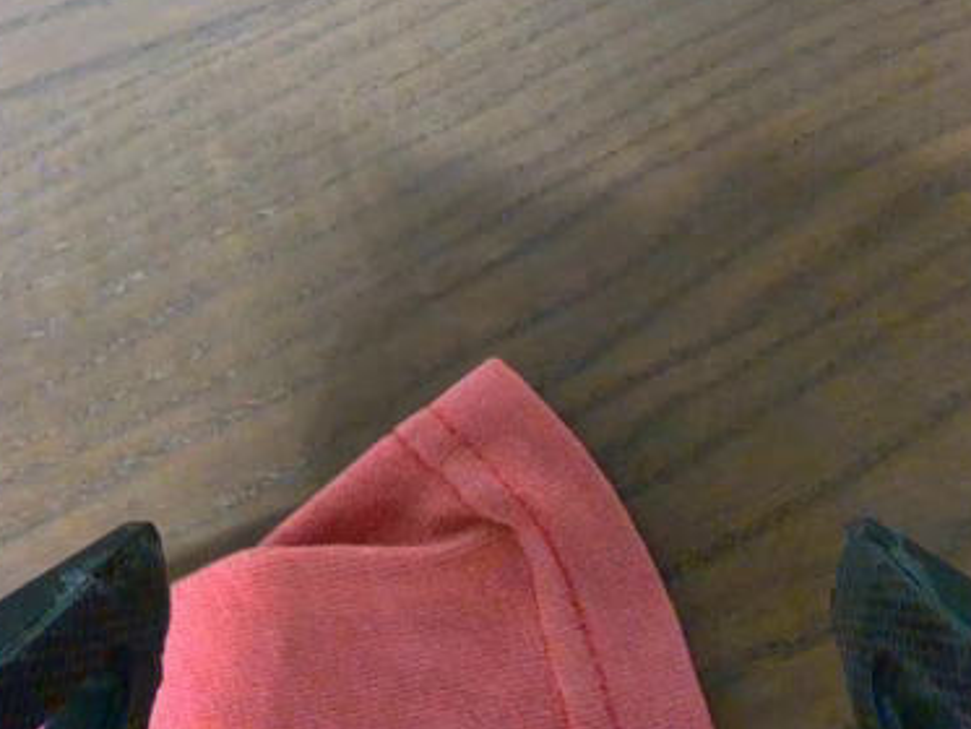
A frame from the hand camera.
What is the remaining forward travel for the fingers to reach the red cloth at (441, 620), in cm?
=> 1.7cm
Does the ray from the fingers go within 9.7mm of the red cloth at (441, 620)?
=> No
